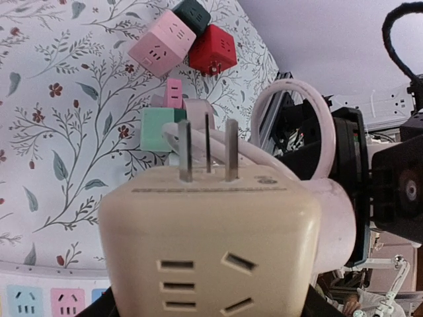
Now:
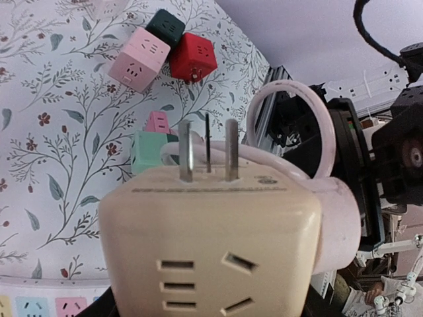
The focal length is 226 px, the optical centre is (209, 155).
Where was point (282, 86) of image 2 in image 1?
moved
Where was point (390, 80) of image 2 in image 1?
[396, 104]
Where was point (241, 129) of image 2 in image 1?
[248, 129]
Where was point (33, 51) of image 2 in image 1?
[52, 16]
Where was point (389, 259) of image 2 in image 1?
[363, 274]
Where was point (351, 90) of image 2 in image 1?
[357, 107]
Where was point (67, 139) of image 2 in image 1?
[78, 114]
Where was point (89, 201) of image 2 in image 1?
[95, 184]
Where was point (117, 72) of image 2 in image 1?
[139, 53]
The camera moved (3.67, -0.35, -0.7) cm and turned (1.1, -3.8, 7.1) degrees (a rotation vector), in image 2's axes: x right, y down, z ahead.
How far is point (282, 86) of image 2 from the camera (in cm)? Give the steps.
Match in image 1: it moved, so can't triangulate
Depth by eye ≈ 12.8 cm
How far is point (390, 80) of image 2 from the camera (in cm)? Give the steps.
Match in image 1: (396, 104)
Lens distortion: too large to triangulate
Depth by eye ≈ 33.2 cm
